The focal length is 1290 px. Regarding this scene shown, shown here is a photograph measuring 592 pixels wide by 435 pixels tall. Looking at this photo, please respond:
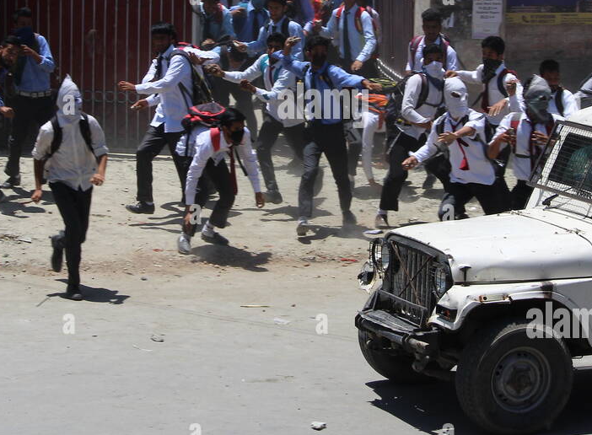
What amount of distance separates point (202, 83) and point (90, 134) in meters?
2.07

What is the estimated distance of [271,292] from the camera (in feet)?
35.1

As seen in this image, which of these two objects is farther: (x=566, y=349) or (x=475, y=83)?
(x=475, y=83)

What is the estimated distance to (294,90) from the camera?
12407mm

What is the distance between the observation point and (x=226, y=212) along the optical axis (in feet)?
37.6

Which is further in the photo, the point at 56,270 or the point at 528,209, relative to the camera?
the point at 56,270

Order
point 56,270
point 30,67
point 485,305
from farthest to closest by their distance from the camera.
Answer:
point 30,67, point 56,270, point 485,305

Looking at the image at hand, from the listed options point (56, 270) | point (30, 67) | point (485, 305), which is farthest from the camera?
point (30, 67)

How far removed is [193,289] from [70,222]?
4.25 feet

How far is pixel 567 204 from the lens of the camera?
8.04 m

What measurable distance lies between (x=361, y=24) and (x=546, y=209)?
6.71 meters

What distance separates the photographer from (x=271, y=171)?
42.9ft

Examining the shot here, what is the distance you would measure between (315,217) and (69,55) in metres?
3.96

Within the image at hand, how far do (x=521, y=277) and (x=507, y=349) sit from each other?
0.41m

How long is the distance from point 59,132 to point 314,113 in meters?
2.69

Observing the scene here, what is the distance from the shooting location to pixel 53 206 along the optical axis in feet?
40.6

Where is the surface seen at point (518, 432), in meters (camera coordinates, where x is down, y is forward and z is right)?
(1.20, 7.25, 1.24)

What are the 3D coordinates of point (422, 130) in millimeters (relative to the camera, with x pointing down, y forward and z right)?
(-791, 11671, 1151)

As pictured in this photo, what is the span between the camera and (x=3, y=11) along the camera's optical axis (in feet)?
47.8

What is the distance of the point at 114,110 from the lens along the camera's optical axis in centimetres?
1481

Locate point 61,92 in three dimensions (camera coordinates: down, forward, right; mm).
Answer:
(-962, 9923, -1797)

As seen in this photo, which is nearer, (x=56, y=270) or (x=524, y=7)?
(x=56, y=270)

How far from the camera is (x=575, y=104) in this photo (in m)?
10.8
